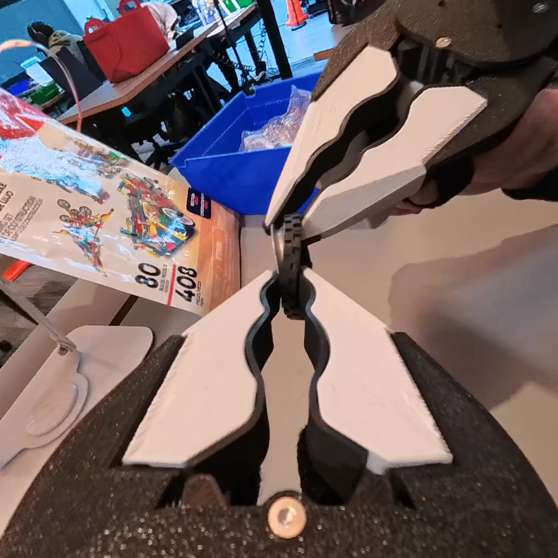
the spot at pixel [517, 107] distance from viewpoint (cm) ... 13.7
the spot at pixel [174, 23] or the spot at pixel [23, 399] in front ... spot at pixel [23, 399]
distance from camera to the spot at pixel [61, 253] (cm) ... 28.0
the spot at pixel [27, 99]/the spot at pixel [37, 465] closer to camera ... spot at pixel [37, 465]
